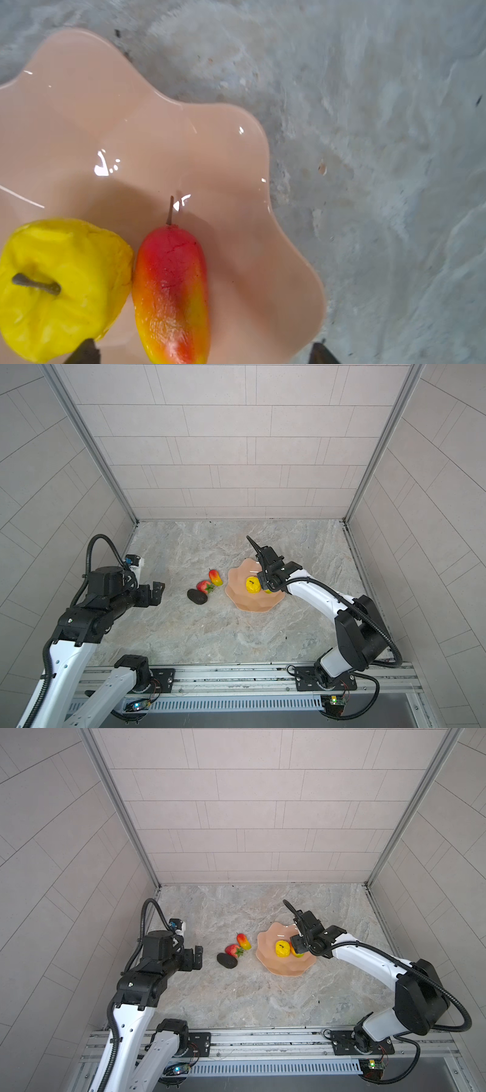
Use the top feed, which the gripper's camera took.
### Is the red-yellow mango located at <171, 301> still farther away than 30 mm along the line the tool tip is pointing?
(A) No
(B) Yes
B

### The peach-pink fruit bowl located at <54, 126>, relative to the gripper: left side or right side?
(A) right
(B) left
B

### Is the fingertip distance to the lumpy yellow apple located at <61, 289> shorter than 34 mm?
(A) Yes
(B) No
B

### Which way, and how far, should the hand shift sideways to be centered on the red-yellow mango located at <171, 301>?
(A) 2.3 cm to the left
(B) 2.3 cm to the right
A

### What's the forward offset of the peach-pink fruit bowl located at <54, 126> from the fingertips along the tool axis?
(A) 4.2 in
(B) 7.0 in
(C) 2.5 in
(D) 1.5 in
A

